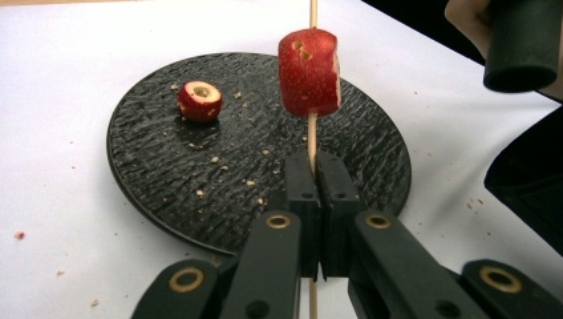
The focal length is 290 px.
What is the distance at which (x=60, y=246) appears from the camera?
0.479 ft

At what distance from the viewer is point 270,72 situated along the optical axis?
0.271m

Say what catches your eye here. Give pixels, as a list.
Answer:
- stick (312,142)

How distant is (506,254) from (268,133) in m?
0.185

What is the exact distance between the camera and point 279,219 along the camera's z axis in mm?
74

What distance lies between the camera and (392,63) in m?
0.378

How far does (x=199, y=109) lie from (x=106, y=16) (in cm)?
22.5

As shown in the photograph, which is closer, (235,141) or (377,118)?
(235,141)

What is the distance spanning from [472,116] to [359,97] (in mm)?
152

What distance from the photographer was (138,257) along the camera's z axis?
150mm

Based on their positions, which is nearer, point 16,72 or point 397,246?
point 397,246

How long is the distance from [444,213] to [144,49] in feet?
1.012

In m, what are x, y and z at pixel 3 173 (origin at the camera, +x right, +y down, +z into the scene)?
(-0.164, 0.008, 0.169)

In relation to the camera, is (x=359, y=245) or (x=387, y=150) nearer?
(x=359, y=245)

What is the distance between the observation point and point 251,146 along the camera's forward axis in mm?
209

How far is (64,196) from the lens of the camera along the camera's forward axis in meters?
0.165

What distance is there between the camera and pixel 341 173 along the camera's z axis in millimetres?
89

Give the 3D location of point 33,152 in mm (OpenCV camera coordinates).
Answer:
(-159, -5, 183)
